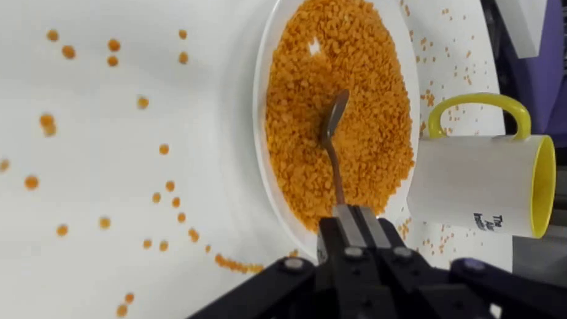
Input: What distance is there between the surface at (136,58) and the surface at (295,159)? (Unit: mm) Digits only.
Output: 102
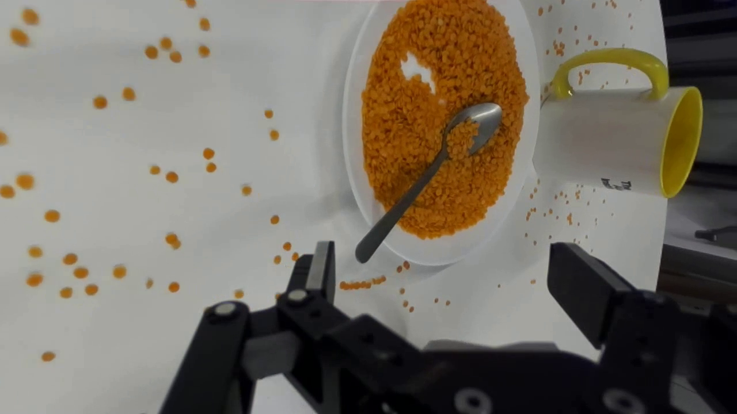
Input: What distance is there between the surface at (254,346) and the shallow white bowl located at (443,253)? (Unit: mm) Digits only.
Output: 183
